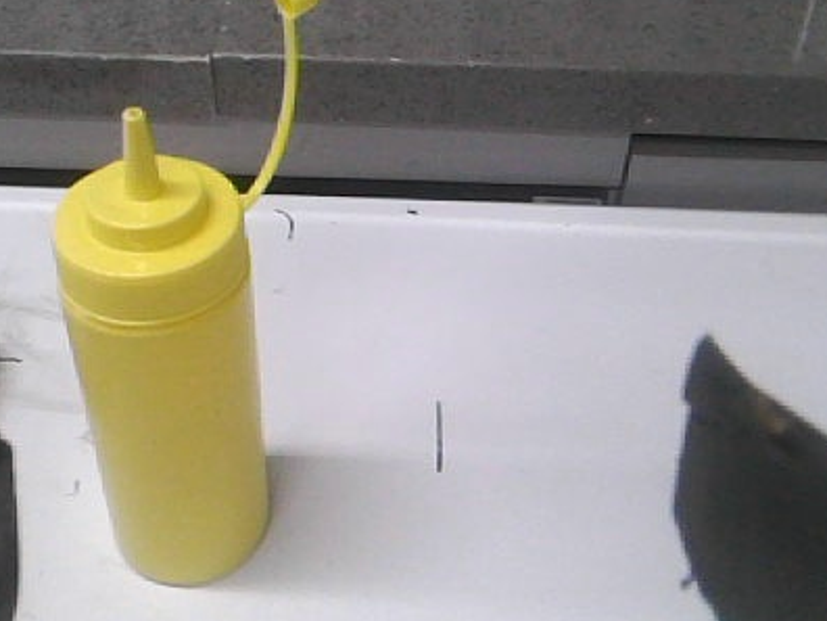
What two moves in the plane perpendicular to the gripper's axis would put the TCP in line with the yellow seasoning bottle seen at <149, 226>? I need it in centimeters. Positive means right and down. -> [-5.4, 4.8]
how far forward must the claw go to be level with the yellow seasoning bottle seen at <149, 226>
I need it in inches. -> 7.1
